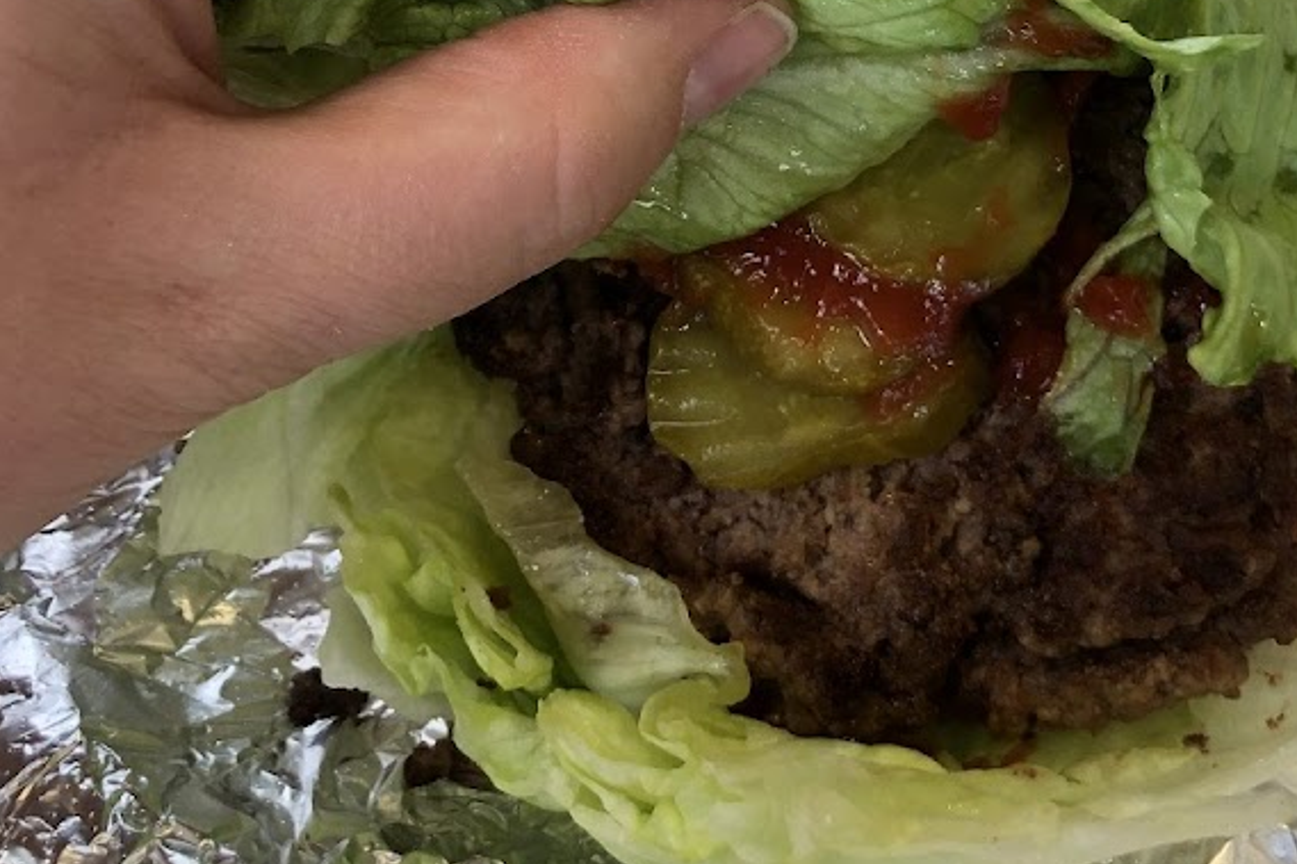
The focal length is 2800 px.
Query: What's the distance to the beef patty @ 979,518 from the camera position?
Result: 28.5cm
